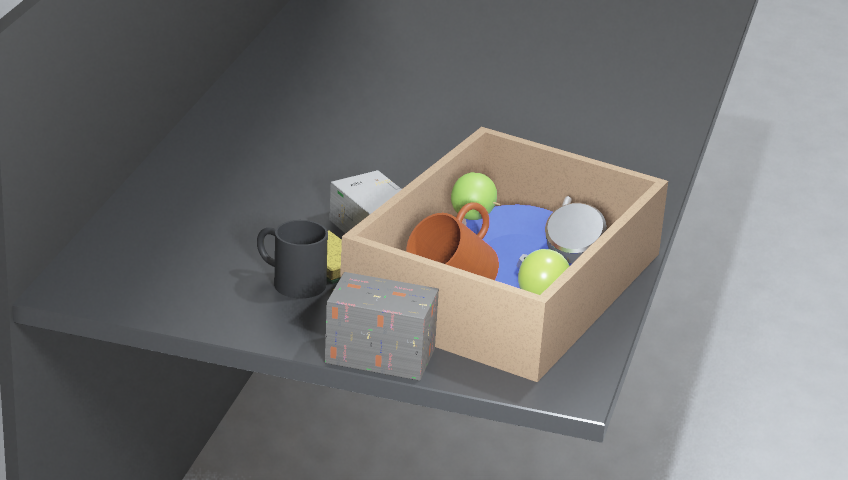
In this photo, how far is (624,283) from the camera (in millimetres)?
2751

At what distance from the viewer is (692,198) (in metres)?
4.527

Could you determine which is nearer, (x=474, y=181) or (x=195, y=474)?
(x=474, y=181)

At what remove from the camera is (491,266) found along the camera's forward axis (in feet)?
8.708

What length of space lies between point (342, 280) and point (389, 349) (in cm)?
11.3

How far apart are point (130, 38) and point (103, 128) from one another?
143mm

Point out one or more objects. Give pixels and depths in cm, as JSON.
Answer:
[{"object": "mug", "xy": [455, 242], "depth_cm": 270.0}, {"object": "box", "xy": [381, 325], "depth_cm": 250.8}]

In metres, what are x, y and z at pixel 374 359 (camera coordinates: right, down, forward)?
(-0.064, 0.154, 2.535)

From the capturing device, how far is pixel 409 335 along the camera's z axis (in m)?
2.504

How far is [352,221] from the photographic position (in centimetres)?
282.9

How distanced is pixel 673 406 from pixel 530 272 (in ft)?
4.021

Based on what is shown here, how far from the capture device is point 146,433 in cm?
326.3

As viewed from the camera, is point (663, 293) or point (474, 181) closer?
point (474, 181)

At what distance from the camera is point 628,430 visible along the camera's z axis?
370.2 cm

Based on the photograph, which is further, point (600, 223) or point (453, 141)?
point (453, 141)

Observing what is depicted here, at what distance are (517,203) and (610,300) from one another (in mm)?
275

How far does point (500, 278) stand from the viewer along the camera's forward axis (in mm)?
2727

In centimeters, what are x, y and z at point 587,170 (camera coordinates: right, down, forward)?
(23.6, -10.0, 283.9)
